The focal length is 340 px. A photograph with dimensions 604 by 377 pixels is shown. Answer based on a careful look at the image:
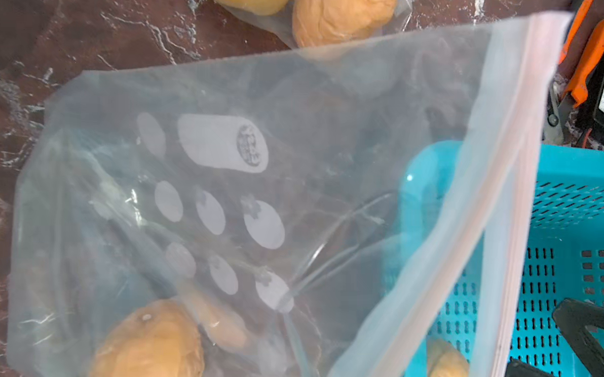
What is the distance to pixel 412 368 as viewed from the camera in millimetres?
161

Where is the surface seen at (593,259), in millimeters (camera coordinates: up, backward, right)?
(-61, -292, 270)

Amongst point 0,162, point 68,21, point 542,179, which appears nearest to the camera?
point 542,179

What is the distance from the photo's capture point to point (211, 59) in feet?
0.904

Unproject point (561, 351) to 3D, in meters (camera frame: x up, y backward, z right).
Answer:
(-0.144, -0.293, 0.245)

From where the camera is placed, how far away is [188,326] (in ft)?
0.673

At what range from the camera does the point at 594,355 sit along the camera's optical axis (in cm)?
16.3

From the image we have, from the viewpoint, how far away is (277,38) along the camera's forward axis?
0.297 metres

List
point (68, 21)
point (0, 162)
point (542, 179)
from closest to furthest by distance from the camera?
point (542, 179)
point (0, 162)
point (68, 21)

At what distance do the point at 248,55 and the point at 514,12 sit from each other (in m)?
0.282

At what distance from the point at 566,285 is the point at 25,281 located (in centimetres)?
44.4

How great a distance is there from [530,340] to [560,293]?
0.183 ft

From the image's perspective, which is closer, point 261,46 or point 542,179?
point 542,179

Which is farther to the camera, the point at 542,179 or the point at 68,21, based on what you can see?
the point at 68,21

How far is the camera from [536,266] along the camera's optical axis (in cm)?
30.4

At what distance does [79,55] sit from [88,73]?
1.4 cm

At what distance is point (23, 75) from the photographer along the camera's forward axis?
0.834 ft

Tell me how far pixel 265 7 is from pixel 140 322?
0.222 m

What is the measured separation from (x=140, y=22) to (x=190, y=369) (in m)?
0.238

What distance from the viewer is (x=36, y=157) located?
0.244 meters

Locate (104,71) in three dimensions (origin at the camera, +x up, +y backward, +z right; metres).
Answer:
(0.078, -0.264, -0.142)

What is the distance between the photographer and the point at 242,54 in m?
0.288
